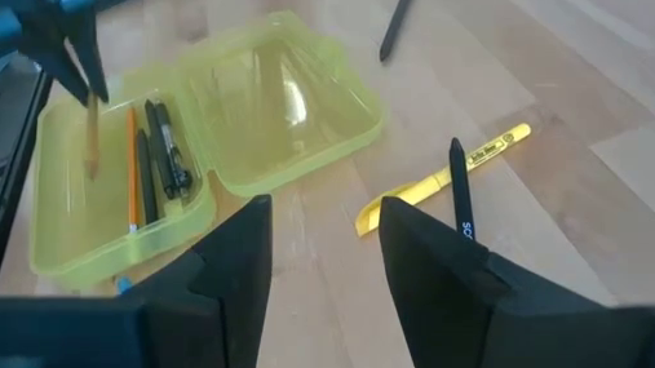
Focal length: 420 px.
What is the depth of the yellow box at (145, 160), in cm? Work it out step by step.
Actual span ≈ 30.0 cm
Endpoints: (33, 212), (347, 67)
Apparent span = √((347 − 33)² + (212 − 67)²) = 346 px
Distance from the camera = focal length × actual span ÷ apparent span = 420 × 30.0 ÷ 346 = 36.4 cm
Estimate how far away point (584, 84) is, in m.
0.297
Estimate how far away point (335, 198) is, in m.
0.304
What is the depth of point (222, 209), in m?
0.329
